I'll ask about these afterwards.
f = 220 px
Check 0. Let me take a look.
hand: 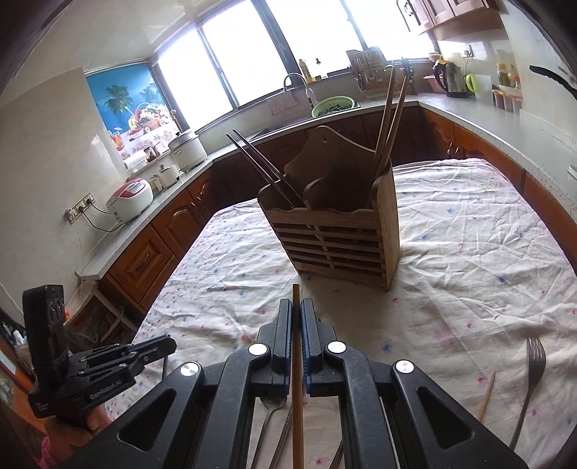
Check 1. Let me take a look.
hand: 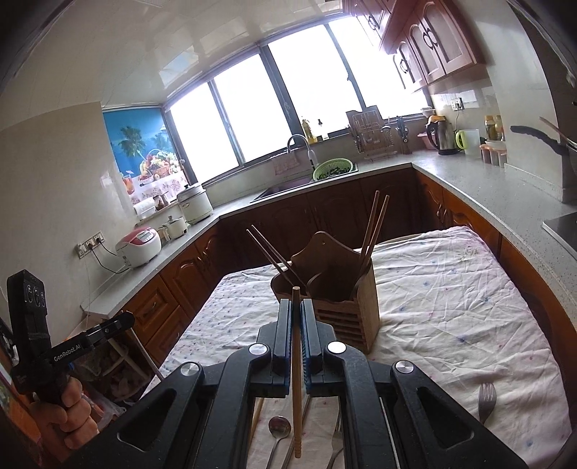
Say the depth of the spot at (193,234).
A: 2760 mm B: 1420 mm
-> B
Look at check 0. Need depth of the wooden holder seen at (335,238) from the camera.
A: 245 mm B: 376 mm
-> A
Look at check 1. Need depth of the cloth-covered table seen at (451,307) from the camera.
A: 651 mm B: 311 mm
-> B
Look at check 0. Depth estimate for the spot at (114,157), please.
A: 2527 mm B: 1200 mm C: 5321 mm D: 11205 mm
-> B
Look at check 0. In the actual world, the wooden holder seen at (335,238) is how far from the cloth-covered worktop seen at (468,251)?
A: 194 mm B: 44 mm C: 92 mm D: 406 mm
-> A
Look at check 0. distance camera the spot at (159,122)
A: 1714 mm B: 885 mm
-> A
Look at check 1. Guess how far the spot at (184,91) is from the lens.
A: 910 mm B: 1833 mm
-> B
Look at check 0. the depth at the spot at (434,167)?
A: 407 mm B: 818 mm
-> A
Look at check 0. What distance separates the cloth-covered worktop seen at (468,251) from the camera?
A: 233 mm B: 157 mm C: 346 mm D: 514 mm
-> A
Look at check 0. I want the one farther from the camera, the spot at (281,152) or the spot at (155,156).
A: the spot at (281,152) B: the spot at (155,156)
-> B
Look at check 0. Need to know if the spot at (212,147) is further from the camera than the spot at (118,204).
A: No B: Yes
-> B
